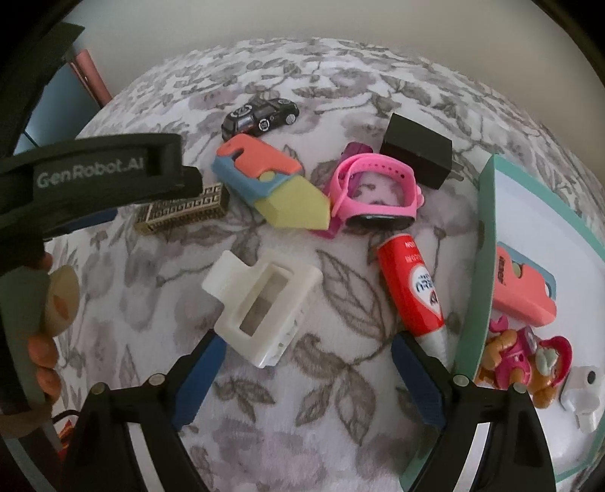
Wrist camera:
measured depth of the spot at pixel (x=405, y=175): 13.9cm
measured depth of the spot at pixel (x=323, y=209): 12.4cm
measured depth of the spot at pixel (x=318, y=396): 11.0cm
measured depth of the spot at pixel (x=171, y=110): 22.5cm
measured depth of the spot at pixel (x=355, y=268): 13.2cm
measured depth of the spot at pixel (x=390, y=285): 11.5cm
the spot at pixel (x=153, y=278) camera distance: 14.2cm
